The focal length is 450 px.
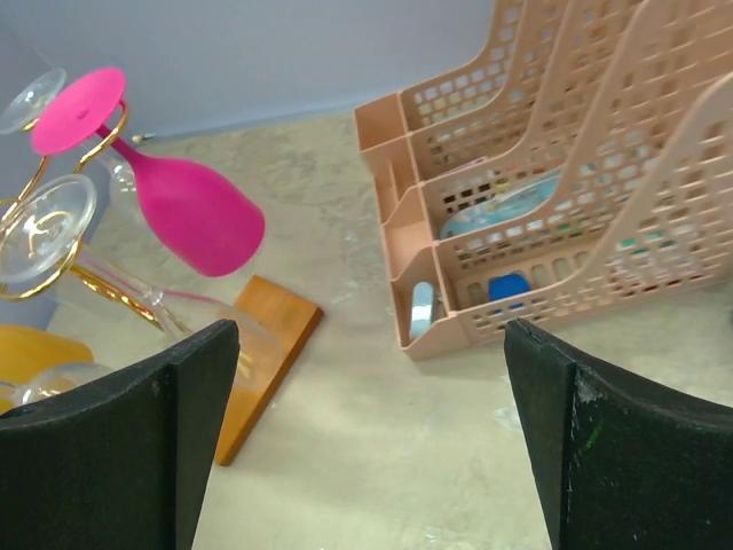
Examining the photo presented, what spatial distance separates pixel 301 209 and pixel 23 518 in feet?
2.037

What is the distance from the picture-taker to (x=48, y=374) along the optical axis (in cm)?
31.5

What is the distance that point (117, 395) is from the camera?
0.084m

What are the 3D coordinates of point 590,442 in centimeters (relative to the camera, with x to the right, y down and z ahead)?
(4.5, 3.3, 9.2)

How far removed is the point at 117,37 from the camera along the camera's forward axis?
718 mm

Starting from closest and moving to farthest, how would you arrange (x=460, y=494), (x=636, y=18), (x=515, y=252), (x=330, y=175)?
(x=636, y=18) → (x=460, y=494) → (x=515, y=252) → (x=330, y=175)

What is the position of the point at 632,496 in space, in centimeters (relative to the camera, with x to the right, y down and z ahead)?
(4.5, 3.7, 7.7)

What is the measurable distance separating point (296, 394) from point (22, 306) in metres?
0.541

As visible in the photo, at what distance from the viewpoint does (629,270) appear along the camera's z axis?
15.10 inches

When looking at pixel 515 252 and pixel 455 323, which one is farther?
pixel 515 252

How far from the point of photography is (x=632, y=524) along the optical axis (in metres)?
0.079

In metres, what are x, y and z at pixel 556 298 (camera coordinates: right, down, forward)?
(0.166, 0.016, 0.409)

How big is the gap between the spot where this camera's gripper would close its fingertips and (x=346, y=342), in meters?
0.394

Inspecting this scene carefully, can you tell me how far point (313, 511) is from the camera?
0.461 meters

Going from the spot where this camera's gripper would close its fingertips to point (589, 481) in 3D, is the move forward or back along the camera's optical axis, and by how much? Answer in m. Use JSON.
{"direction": "back", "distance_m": 0.057}

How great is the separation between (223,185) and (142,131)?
0.671 m

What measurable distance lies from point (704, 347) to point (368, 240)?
1.251ft

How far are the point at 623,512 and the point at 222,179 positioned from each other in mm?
388

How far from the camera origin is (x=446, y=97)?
583 mm

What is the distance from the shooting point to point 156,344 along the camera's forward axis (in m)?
0.647

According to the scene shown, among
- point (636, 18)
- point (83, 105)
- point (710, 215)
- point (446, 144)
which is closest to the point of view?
point (636, 18)

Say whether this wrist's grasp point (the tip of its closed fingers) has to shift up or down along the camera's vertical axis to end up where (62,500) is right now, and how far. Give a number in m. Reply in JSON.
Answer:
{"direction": "down", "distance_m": 0.017}

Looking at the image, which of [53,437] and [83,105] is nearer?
[53,437]

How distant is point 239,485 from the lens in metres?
0.502

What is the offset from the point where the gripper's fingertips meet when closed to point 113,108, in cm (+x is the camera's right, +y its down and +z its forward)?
(-16.2, -12.5, 13.0)

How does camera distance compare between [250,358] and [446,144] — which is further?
[446,144]
